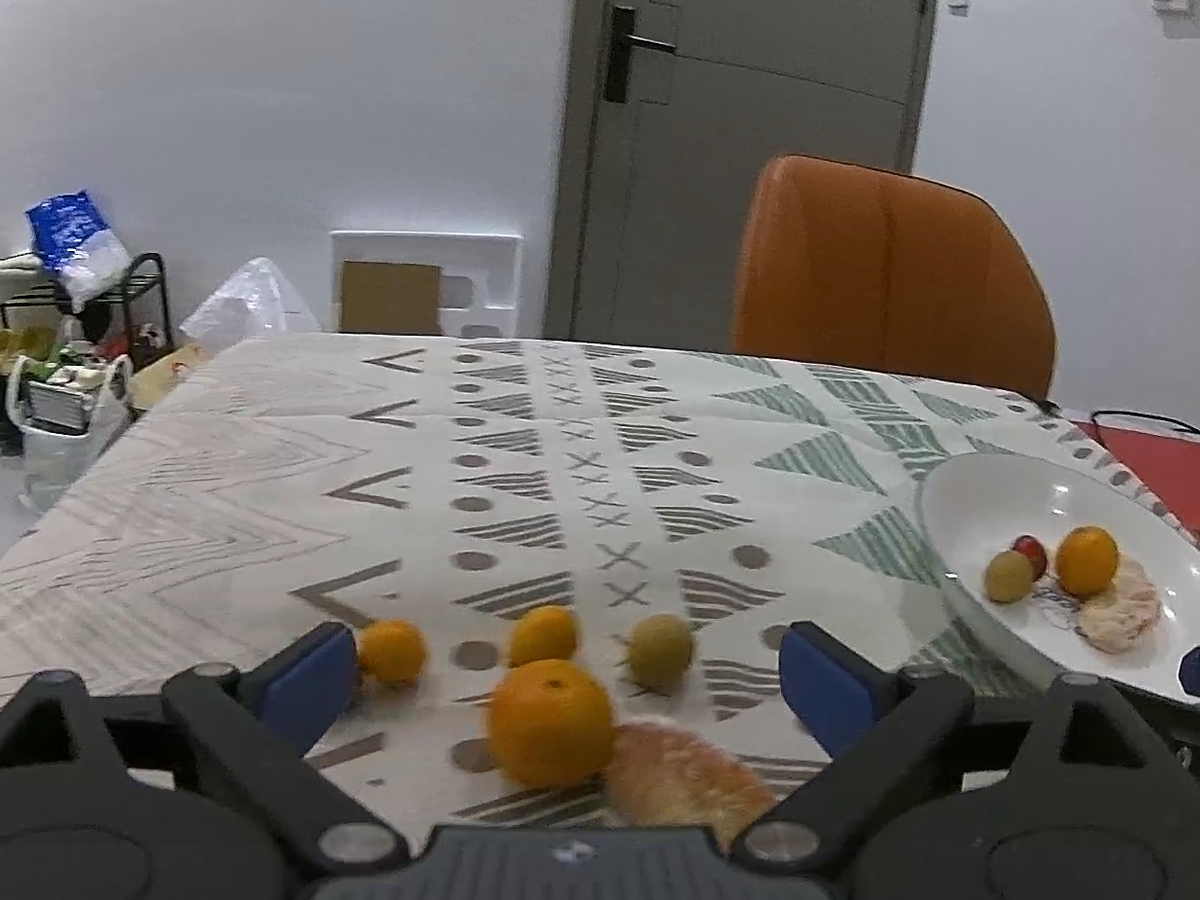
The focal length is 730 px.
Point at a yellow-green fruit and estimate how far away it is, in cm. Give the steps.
Position in the image: (661, 645)
Edge pixels: (660, 614), (660, 690)
Size in the image = 690 - 614 = 76 px
Actual size ≈ 2.8 cm
Depth = focal length · actual size / size in the image = 730 · 2.8 / 76 = 26.9 cm
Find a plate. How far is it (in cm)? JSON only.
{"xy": [979, 505], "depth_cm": 35.3}
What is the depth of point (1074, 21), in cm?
92.8
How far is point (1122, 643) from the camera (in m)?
0.266
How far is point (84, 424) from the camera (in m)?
1.341
